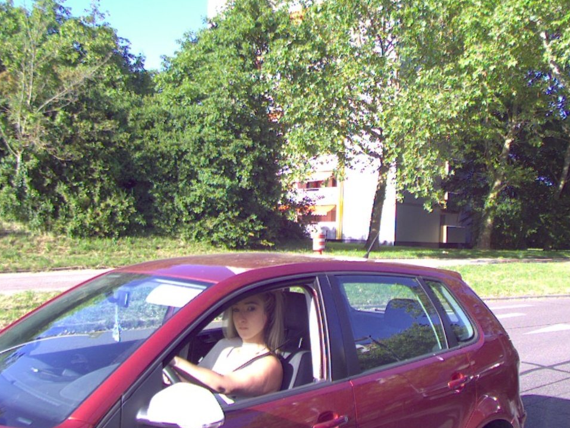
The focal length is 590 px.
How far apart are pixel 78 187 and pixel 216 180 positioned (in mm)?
4821

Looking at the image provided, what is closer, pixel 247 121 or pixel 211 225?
pixel 211 225

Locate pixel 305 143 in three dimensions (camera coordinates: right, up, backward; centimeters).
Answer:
(73, 244, -2167)

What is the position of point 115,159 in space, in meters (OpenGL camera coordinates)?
(-6.17, 1.88, -21.40)

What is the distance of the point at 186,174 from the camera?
2245 centimetres

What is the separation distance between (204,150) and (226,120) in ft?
5.21

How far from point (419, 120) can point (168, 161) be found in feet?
30.4

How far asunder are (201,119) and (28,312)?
2090 cm

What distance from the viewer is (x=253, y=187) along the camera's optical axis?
78.2ft

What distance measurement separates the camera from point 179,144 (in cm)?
2237

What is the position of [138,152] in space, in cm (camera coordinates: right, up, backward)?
(-545, 221, -2191)

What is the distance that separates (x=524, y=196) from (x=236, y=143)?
24.2m

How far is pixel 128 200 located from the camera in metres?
20.7

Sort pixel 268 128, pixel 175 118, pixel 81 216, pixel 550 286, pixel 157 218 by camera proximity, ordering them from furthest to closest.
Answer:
pixel 268 128, pixel 175 118, pixel 157 218, pixel 81 216, pixel 550 286

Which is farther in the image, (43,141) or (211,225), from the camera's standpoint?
(211,225)

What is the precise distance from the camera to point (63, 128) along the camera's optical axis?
19.6 meters

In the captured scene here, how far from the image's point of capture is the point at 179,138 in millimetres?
22638

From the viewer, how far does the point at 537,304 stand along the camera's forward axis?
14.9m

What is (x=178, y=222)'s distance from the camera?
21935 millimetres

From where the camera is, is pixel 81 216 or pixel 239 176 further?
pixel 239 176

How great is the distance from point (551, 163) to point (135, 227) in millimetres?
31547

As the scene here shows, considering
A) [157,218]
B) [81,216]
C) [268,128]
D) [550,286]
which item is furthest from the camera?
[268,128]

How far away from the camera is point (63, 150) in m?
18.9
